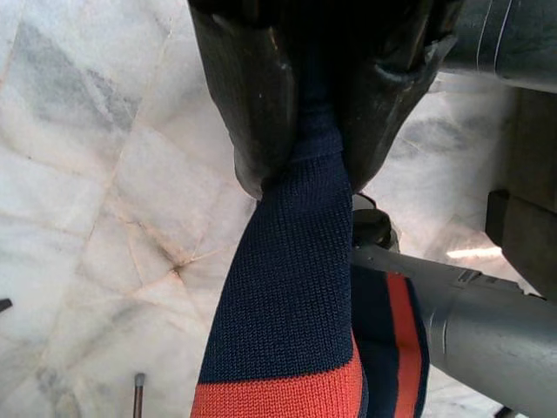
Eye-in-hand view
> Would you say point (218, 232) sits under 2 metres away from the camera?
Yep.
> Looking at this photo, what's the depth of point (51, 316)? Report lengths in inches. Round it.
Maybe 33 inches.
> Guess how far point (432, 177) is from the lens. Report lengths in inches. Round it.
About 33 inches from the camera.
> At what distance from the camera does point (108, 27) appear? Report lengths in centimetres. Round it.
Somewhere near 65 centimetres.
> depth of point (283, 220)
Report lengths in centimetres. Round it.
Point (283, 220) sits about 7 centimetres away.
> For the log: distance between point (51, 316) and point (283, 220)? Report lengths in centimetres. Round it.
roughly 98 centimetres
